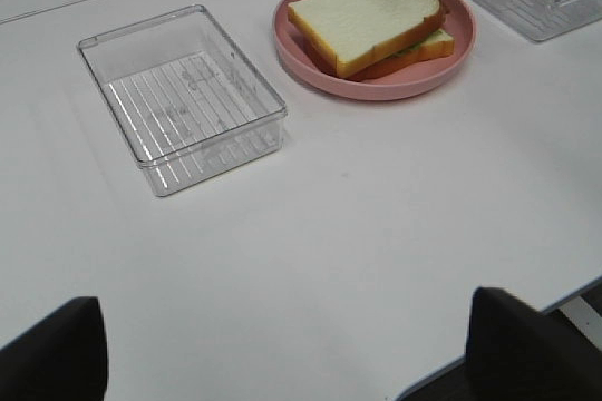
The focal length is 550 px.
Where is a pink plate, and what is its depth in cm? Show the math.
Location: (415, 79)
Edges: (274, 34), (474, 34)
Apparent size = 474 - 274 = 200 px
True size ≈ 20.4 cm
Distance from the camera = focal length · true size / apparent size = 550 · 20.4 / 200 = 56.1 cm
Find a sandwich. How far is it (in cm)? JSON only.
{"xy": [376, 26], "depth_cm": 53.5}
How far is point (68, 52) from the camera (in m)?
0.602
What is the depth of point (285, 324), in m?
0.386
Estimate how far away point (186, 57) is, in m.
0.592
